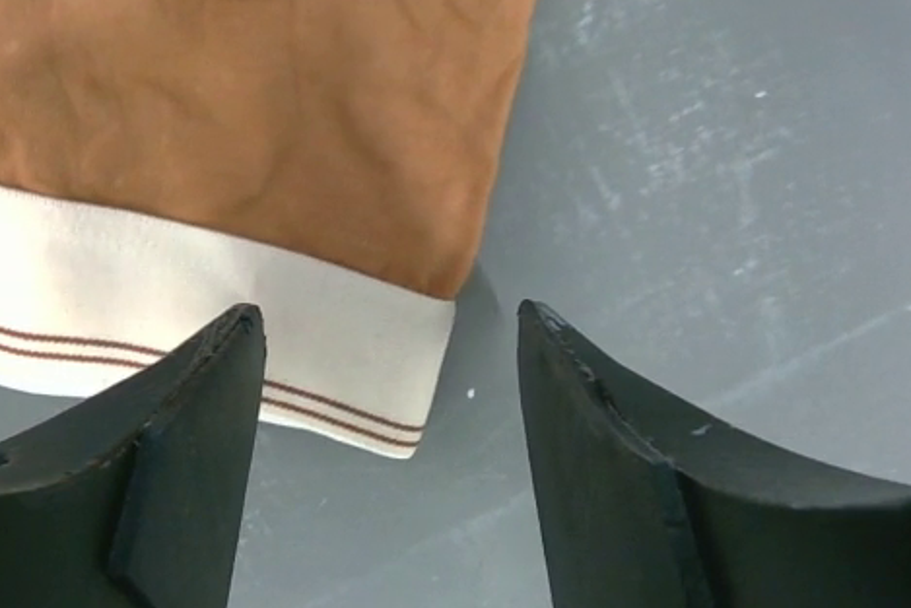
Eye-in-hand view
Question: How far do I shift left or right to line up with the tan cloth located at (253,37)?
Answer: My estimate is 2.6cm left.

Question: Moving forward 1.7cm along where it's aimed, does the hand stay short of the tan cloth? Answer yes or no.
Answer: yes

